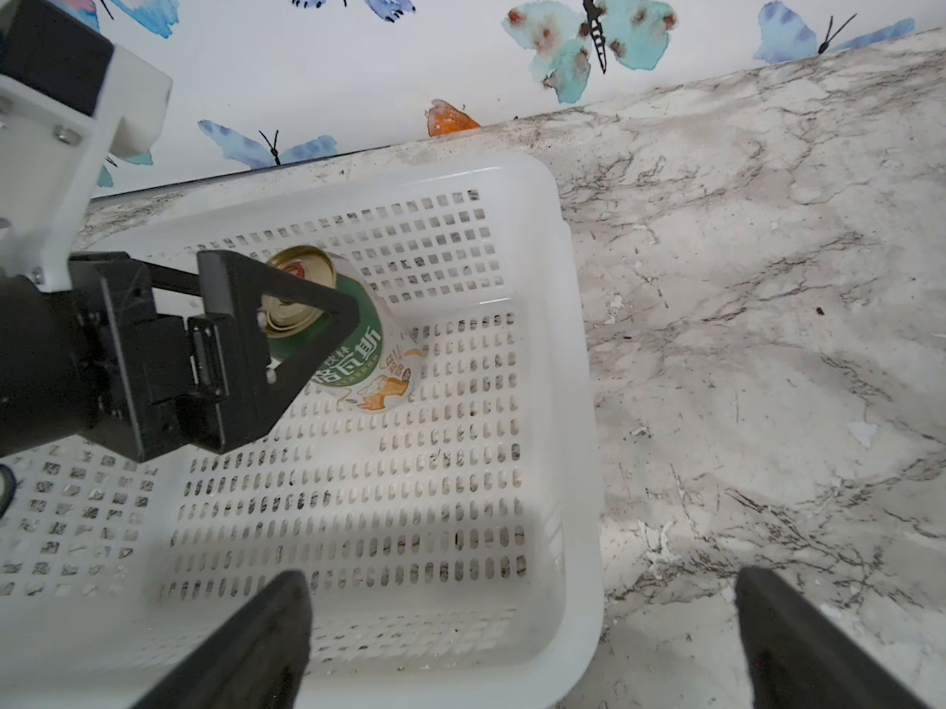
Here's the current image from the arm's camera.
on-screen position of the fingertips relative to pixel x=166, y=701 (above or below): Above.
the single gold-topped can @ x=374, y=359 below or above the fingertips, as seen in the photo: Above.
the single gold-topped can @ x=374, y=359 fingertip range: 210 millimeters.
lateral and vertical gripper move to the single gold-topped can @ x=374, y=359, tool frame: 84 millimeters left, then 53 millimeters down.
